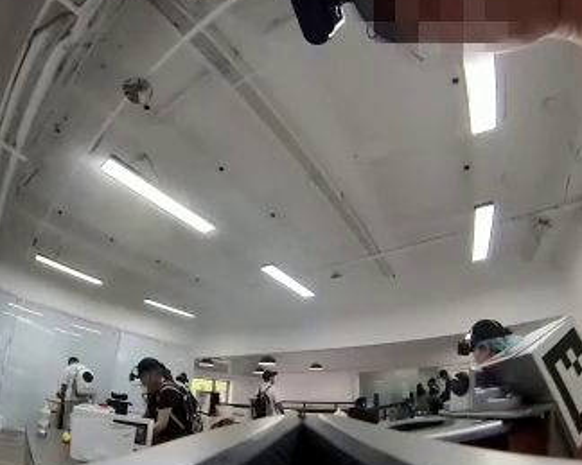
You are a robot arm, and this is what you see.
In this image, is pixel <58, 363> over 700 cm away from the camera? No.
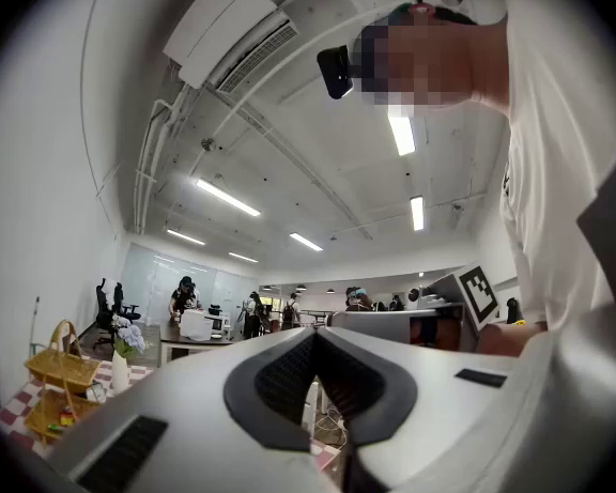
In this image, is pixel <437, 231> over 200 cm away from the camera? Yes.
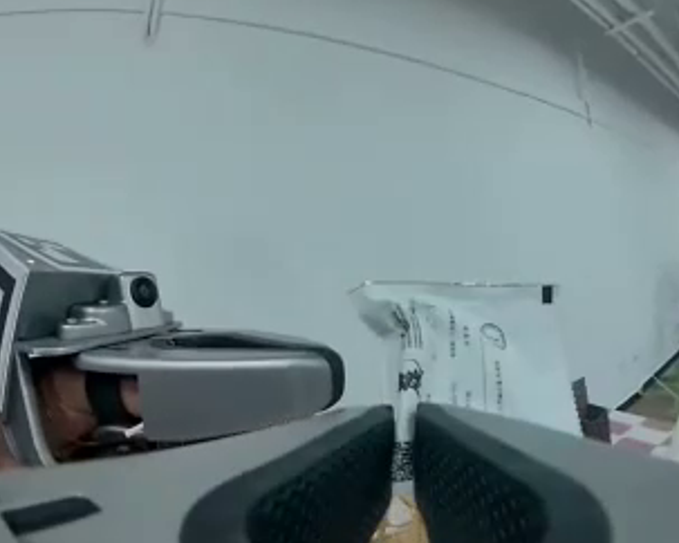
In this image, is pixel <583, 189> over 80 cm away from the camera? Yes.
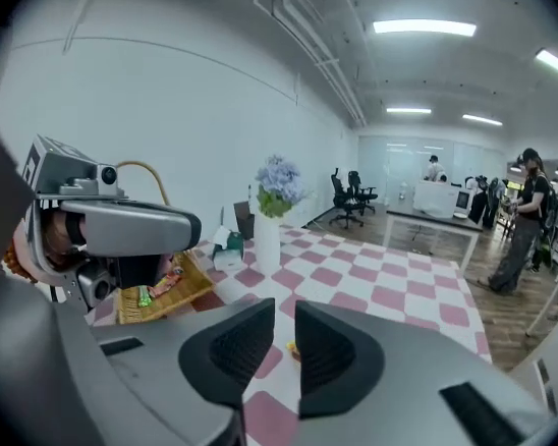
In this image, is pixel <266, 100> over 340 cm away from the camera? No.
